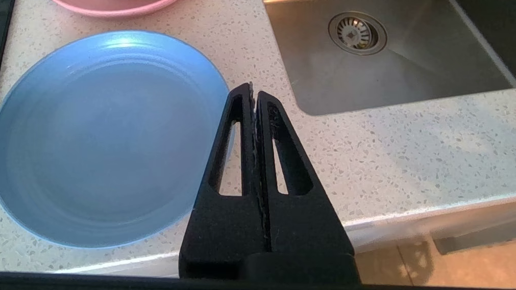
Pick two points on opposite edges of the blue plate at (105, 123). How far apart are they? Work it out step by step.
True size ≈ 19.2 cm
Opposite edges: (67, 245), (135, 30)
Apparent size = sqrt((135 - 67)^2 + (245 - 30)^2) = 225 px
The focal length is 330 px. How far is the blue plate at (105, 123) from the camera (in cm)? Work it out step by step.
Depth = focal length * true size / apparent size = 330 * 19.2 / 225 = 28.2 cm
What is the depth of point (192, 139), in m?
0.282
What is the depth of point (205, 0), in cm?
38.2
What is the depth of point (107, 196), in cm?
26.1
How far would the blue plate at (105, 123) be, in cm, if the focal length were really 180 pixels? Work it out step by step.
Depth = focal length * true size / apparent size = 180 * 19.2 / 225 = 15.4 cm
